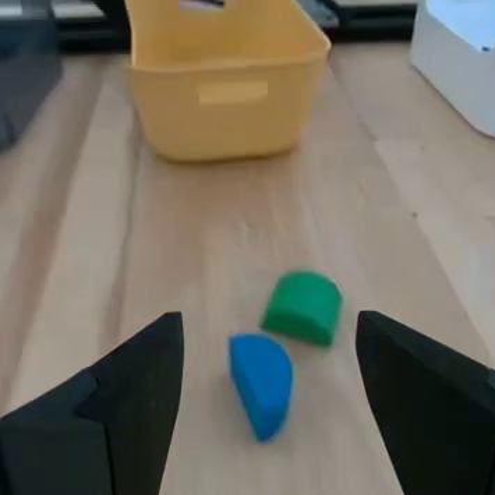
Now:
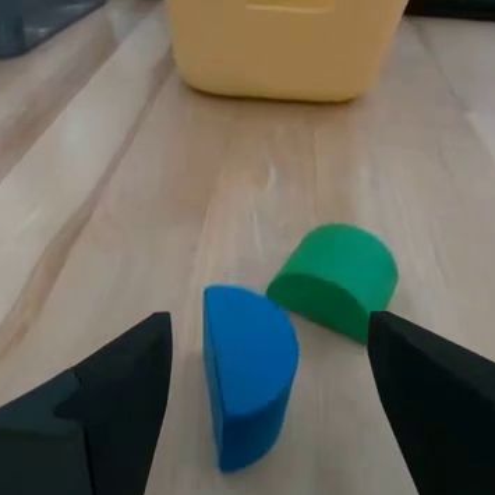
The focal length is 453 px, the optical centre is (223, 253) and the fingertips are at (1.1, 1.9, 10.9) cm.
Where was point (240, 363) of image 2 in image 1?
[261, 382]
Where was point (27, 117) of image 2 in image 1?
[43, 213]
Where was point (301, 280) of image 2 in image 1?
[283, 315]
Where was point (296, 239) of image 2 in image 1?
[272, 281]
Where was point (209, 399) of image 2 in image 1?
[244, 405]
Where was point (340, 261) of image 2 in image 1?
[307, 299]
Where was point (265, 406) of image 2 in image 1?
[280, 404]
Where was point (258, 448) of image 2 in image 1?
[278, 427]
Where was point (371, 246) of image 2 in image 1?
[324, 285]
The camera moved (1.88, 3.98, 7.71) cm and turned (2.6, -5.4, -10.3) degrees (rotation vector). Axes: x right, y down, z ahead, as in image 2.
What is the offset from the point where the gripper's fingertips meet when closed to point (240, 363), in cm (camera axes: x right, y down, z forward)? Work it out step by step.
Same point in image 1: (261, 382)
Lens distortion: small
With the camera's turn undone = (261, 382) rotated by (-2.6, 5.4, 10.3) degrees = (279, 415)
Parallax in y = 415 - 363 = 52 px
Pixels from centre = 415 - 253 = 162 px
Depth = (focal length * move down - pixels from centre * move ahead) / parallax = (453 * 3.98 - 162 * 7.71) / 52 = (1802.94 - 1249.02) / 52 = 553.92 / 52 = 10.7 cm
Right of the camera = (x - centre x) * depth / focal length = (240 - 223) * 10.7 / 453 = 0.4 cm
Down from the camera = (y - centre y) * depth / focal length = (363 - 253) * 10.7 / 453 = 2.6 cm
Offset = (right, down, depth) - fingertips = (0.4, 2.6, 10.7) - (1.1, 1.9, 10.9) = (-0.7, 0.7, -0.2) cm
If I closed now, would that point be between the fingertips? yes
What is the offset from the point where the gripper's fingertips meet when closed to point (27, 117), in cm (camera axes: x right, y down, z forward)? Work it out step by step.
Same point in image 1: (43, 213)
Lens distortion: small
With the camera's turn undone = (43, 213) rotated by (-2.6, 5.4, 10.3) degrees = (99, 208)
Parallax in y = 208 - 117 = 91 px
Pixels from centre = 208 - 253 = -45 px
Depth = (focal length * move down - pixels from centre * move ahead) / parallax = (453 * 3.98 - (-45) * 7.71) / 91 = (1802.94 - (-346.95)) / 91 = 2149.89 / 91 = 23.6 cm
Right of the camera = (x - centre x) * depth / focal length = (27 - 223) * 23.6 / 453 = -10.2 cm
Down from the camera = (y - centre y) * depth / focal length = (117 - 253) * 23.6 / 453 = -7.1 cm
Offset = (right, down, depth) - fingertips = (-10.2, -7.1, 23.6) - (1.1, 1.9, 10.9) = (-11.3, -9.0, 12.7) cm
If I closed now, would that point be between the fingertips? no
